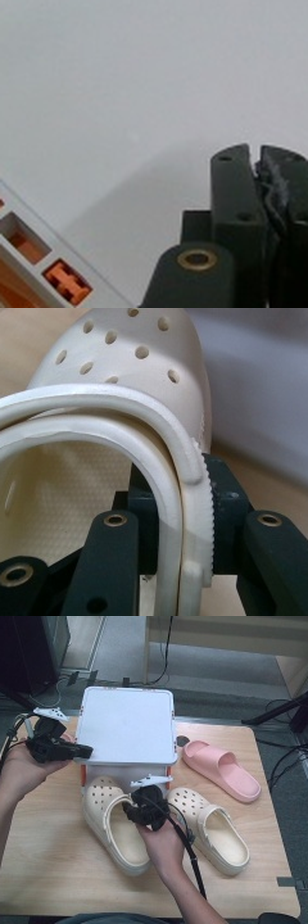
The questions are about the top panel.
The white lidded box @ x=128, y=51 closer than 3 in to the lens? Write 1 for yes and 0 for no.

0

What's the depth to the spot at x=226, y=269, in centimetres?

6.7 cm

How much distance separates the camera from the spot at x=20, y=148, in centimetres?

11.4 cm

